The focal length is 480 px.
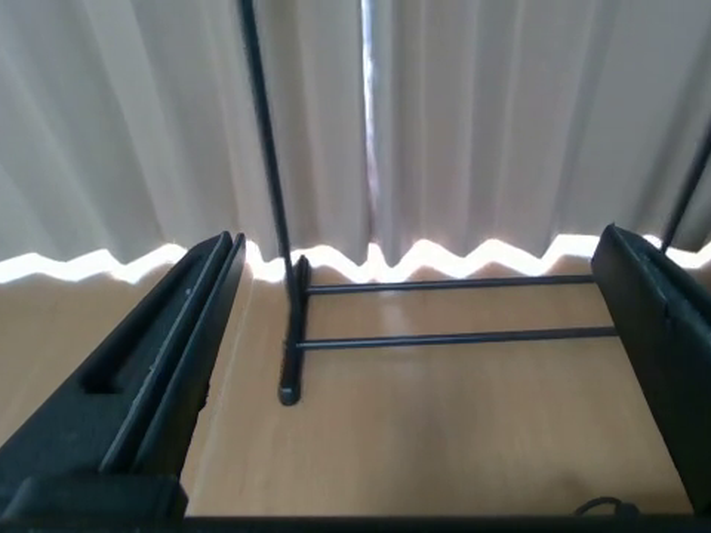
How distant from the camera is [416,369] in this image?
0.959m

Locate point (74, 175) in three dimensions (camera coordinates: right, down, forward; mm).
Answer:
(-594, -194, 1063)

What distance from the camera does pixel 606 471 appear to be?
778mm

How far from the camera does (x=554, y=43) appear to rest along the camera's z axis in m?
0.845

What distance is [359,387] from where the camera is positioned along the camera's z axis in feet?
3.077

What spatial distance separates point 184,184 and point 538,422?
86.2cm

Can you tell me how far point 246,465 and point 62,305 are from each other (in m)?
0.644

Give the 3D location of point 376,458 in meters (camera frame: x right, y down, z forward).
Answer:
(0.038, 0.327, 0.828)

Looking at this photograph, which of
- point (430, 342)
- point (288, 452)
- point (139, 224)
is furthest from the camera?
point (139, 224)

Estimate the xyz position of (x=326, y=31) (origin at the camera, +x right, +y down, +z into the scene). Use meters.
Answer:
(-0.050, -0.414, 0.858)

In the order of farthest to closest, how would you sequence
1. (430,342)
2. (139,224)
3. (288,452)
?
1. (139,224)
2. (430,342)
3. (288,452)

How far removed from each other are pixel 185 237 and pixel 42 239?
347 millimetres

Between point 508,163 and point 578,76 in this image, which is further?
point 508,163

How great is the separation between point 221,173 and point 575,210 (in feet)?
2.635

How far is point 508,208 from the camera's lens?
3.560 ft

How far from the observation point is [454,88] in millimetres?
903

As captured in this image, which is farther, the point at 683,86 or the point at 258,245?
the point at 258,245

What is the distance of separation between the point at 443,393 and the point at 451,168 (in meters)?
0.459

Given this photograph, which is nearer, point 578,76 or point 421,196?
point 578,76

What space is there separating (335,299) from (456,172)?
1.283ft

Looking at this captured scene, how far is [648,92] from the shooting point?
2.949 ft

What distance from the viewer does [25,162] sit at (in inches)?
41.84

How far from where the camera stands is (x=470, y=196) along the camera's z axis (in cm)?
104.5
